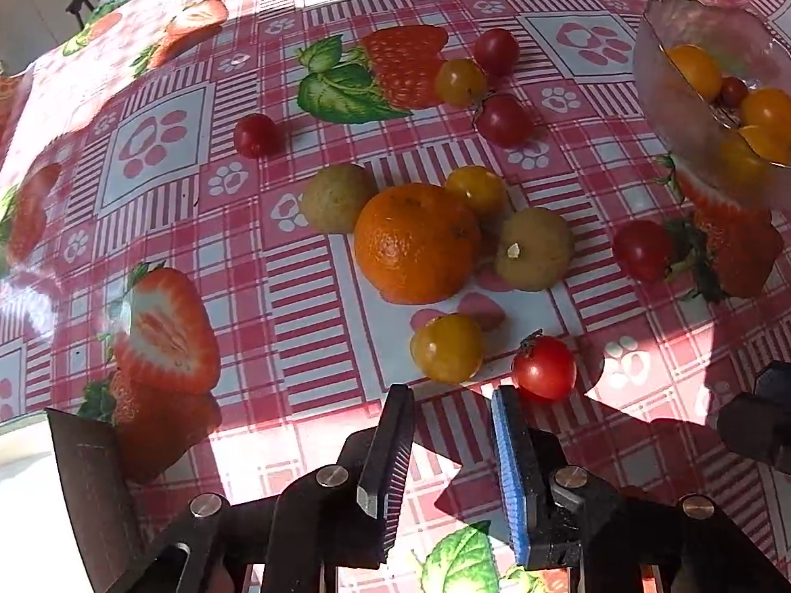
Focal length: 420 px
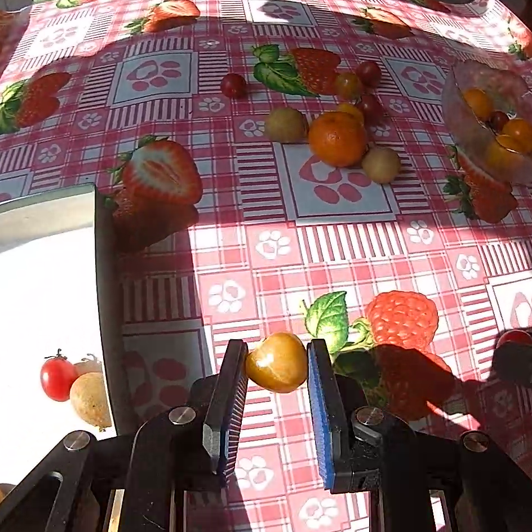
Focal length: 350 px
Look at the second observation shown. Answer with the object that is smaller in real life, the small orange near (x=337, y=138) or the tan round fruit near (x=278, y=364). the tan round fruit
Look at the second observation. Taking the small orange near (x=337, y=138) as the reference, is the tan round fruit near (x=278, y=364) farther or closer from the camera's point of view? closer
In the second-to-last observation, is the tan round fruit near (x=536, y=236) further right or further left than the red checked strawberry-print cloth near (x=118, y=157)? right
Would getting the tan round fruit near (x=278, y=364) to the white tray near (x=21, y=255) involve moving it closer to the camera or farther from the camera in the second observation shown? farther
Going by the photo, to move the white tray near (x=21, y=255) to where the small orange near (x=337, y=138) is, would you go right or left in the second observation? right
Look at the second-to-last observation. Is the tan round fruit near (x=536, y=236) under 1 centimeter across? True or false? false
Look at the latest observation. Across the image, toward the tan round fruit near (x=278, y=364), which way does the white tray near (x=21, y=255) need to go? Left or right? right
